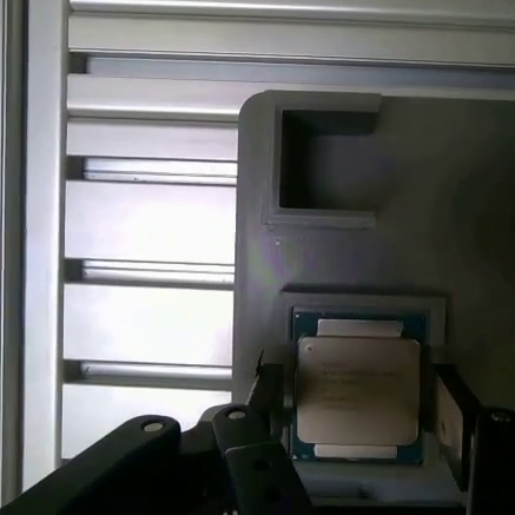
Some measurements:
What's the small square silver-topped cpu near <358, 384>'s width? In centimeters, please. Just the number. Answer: 4.2
